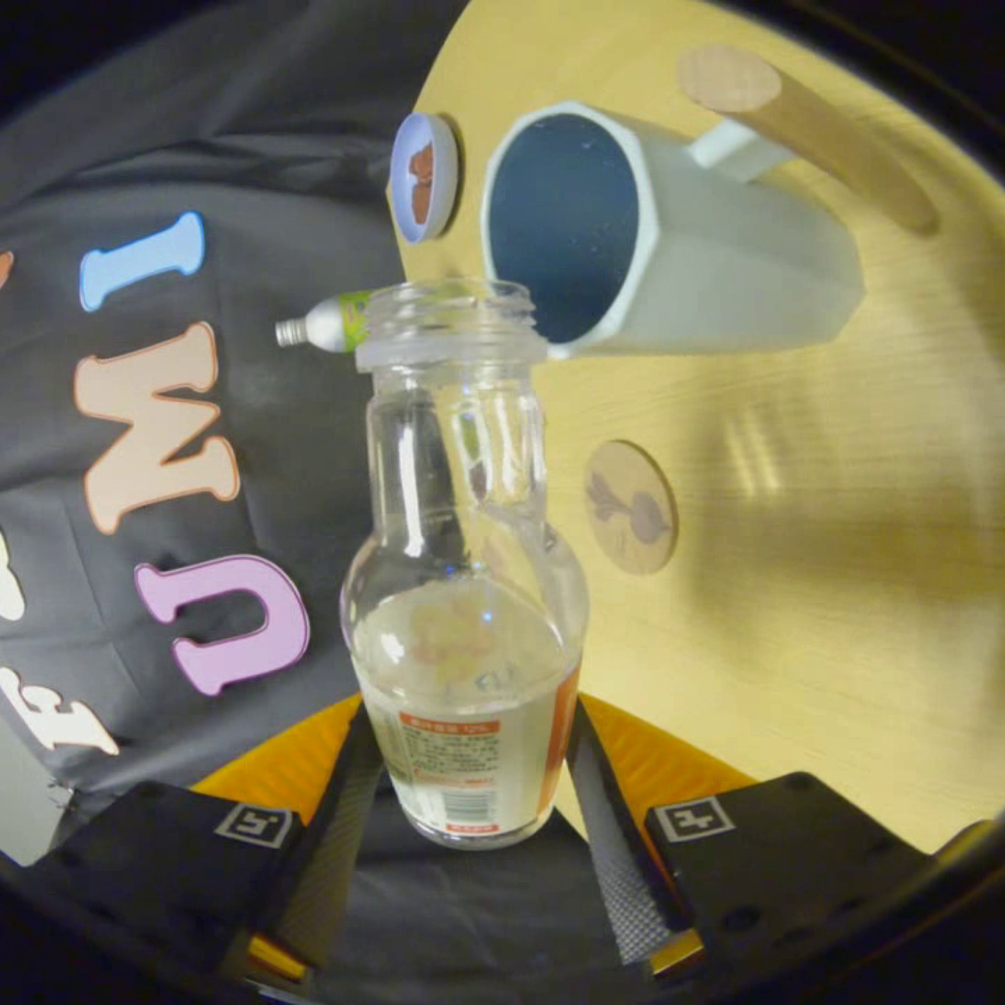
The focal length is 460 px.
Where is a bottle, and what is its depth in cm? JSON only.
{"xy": [465, 584], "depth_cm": 9.6}
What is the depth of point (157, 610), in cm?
65.2
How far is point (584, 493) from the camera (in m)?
0.299
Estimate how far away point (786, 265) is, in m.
0.087
